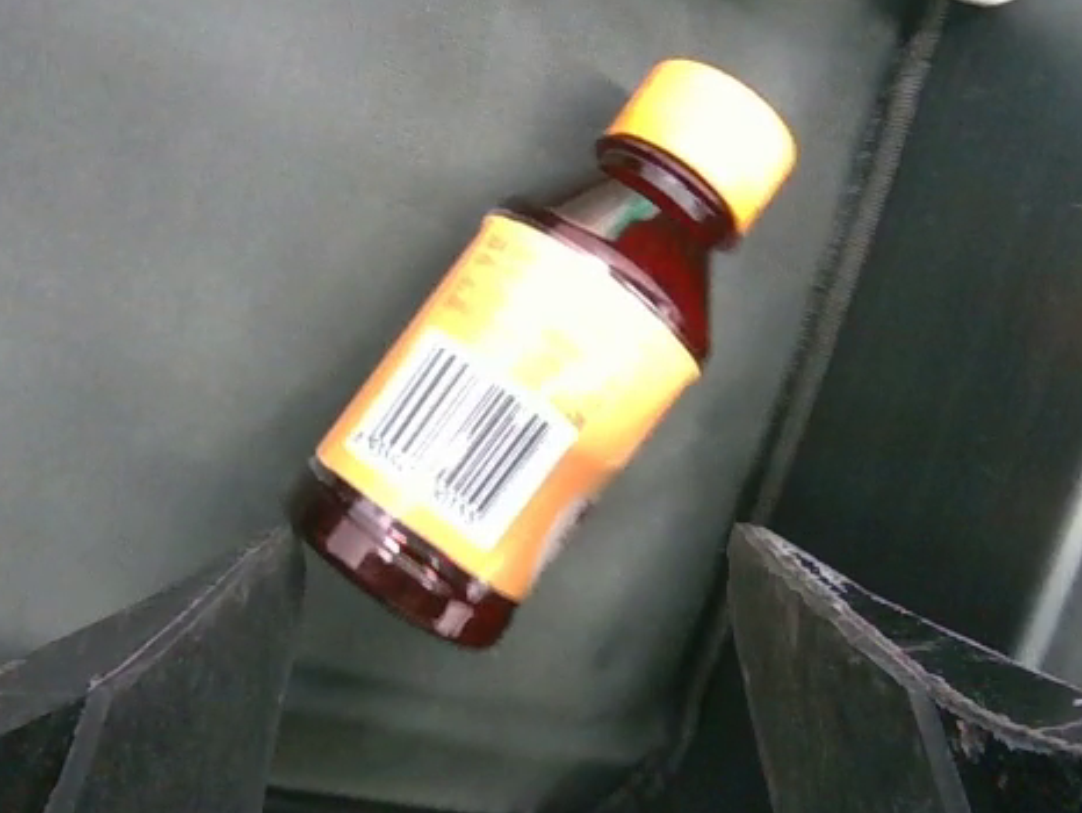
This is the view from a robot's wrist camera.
the brown bottle how wide
Measure in meters. Number only. Answer: 0.041
How far is the orange label from me, looking through this camera, in meters? Number only. Answer: 0.139
What width must the gripper clear to close on the orange label, in meters? Number only. Answer: 0.040
How far from the camera would you say the brown bottle is, in meters? Number only. Answer: 0.138
